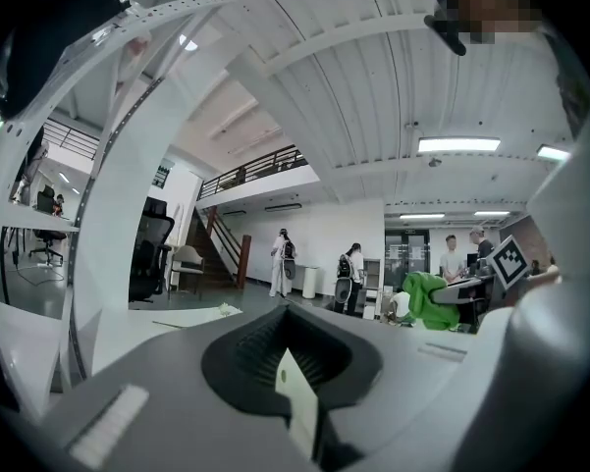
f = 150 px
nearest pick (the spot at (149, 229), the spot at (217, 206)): The spot at (149, 229).
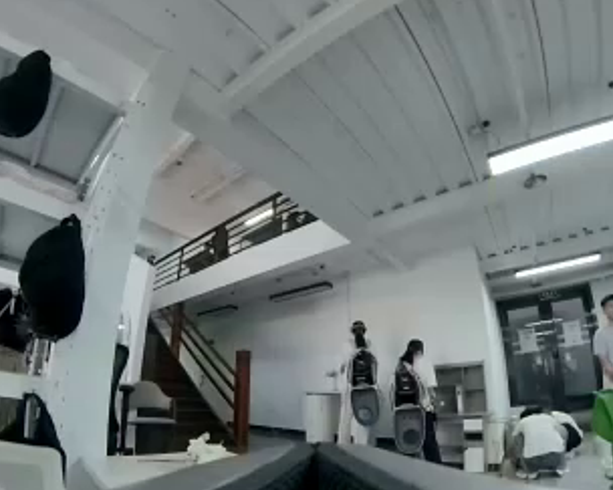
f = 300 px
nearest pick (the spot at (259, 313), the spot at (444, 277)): The spot at (444, 277).
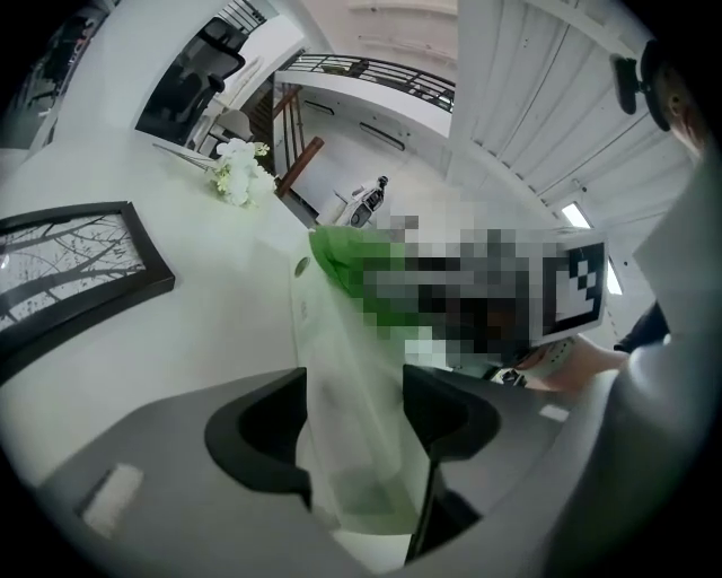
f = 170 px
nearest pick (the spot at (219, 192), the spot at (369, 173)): The spot at (219, 192).
